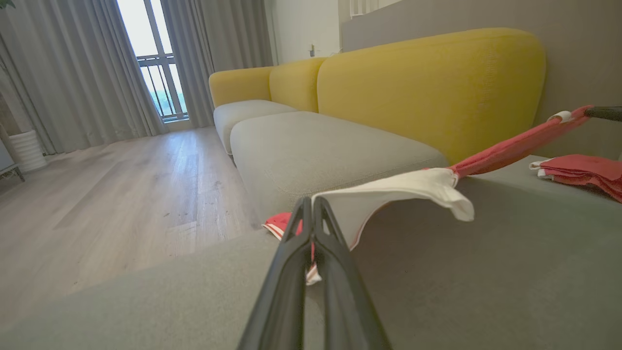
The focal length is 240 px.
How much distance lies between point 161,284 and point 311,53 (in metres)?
2.303

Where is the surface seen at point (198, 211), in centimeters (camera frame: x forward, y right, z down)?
(118.6, -55.9, 12.9)

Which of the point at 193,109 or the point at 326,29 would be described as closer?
the point at 326,29

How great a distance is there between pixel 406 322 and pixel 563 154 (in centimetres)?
91.5

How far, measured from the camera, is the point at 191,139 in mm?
2658

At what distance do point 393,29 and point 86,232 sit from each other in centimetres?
184.8

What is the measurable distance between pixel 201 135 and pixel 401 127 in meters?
2.470

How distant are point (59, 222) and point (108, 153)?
1551 millimetres

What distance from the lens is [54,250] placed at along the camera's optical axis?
3.225 ft

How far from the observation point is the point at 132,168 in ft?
6.173

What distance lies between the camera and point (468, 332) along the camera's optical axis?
196mm

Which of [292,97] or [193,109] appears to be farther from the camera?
[193,109]

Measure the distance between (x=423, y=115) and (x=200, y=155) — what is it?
181.4 centimetres

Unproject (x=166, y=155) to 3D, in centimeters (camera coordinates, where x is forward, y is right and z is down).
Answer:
(212.9, -130.0, -27.0)

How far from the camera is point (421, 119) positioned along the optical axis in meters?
0.830

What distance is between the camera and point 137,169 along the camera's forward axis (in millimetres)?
1873

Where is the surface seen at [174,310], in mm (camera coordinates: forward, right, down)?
(251, -147, 135)

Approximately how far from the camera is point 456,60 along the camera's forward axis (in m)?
0.680

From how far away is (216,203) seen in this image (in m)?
1.238

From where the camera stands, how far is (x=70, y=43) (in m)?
2.418

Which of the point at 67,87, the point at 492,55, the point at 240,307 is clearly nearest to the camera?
the point at 240,307

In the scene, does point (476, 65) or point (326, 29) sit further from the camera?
point (326, 29)

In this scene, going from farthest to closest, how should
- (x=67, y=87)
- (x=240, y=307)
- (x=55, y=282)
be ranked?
1. (x=67, y=87)
2. (x=55, y=282)
3. (x=240, y=307)
